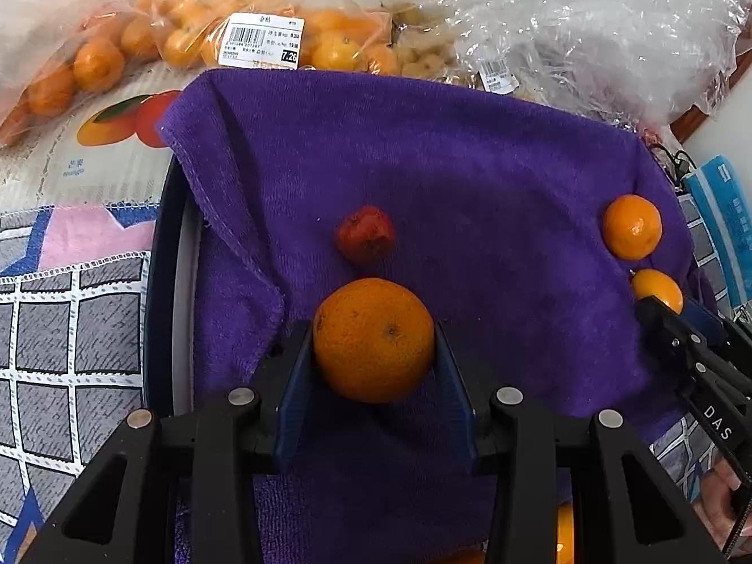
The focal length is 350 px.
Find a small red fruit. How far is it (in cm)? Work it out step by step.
Location: (365, 235)
Endpoints: (340, 253), (391, 221)
Apparent size = √((391 - 340)² + (253 - 221)²) = 60 px
Actual size ≈ 2.4 cm
Depth = focal length × actual size / apparent size = 350 × 2.4 / 60 = 14.0 cm
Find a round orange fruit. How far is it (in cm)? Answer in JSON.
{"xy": [372, 329], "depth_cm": 10.2}
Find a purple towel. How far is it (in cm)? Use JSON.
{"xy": [494, 192], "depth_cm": 18.9}
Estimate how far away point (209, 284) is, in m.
0.124
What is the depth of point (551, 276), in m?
0.172
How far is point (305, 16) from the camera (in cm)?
17.7
